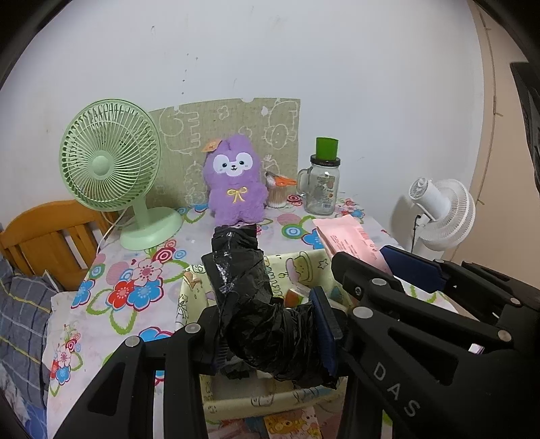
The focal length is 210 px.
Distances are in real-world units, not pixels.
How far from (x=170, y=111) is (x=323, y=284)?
0.513m

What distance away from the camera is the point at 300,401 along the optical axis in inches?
4.20

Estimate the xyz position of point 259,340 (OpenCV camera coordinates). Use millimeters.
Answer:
(-5, 40, 73)

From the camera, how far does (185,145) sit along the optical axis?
18.33 inches

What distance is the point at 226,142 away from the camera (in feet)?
1.519

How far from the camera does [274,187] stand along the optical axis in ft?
1.647

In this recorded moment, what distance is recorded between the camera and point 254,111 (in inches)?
18.07

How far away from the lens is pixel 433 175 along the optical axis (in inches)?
27.24

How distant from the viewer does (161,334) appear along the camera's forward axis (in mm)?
238

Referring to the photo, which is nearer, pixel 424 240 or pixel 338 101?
pixel 338 101

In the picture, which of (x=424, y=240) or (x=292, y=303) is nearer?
(x=292, y=303)

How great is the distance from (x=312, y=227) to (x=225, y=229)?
387mm

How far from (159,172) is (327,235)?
1.685 ft

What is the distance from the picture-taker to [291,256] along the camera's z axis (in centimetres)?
23.1

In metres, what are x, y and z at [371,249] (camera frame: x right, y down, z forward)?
(0.071, 0.010, 0.136)

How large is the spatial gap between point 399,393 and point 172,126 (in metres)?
0.579

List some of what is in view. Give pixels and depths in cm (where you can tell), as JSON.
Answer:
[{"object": "small yellow cartoon packet", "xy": [290, 424]}, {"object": "wooden chair", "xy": [51, 233]}, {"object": "crumpled black plastic bag roll", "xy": [250, 303], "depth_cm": 7.5}, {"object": "pale yellow cartoon fabric bin", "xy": [270, 404], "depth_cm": 10.4}, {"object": "pink pack", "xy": [348, 241], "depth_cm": 14.0}]

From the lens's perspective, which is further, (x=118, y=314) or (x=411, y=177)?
(x=411, y=177)
